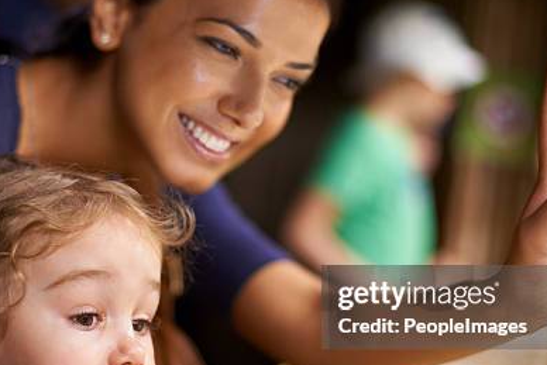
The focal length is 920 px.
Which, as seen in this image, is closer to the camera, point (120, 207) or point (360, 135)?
point (120, 207)

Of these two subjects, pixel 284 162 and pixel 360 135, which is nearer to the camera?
pixel 360 135

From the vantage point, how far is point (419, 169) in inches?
94.5

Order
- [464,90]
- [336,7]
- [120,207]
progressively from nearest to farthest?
[120,207] < [336,7] < [464,90]

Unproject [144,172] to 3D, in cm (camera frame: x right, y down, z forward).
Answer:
(-12, -1, 89)

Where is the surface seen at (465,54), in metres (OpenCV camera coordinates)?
(0.53, -0.35, 2.57)

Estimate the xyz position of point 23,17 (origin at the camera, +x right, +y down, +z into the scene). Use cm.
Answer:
(-62, -41, 226)

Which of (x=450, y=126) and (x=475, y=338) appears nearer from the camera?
(x=475, y=338)

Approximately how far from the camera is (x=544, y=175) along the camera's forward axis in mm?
685

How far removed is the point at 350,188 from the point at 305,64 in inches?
53.8

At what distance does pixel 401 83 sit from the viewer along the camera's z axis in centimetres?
237

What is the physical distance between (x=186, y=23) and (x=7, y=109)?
8.6 inches

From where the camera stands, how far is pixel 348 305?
0.87m

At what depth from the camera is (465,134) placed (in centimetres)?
288

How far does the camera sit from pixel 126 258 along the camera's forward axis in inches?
27.5

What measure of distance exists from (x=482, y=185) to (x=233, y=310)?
185cm

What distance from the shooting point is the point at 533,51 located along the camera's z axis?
285 centimetres

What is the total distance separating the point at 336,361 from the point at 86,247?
1.04ft

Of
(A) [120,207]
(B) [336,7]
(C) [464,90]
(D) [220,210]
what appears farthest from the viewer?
(C) [464,90]

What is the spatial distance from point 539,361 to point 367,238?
95 centimetres

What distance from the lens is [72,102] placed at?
962 millimetres

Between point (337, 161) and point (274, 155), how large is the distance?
37.0 inches

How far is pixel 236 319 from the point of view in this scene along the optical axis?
3.63ft
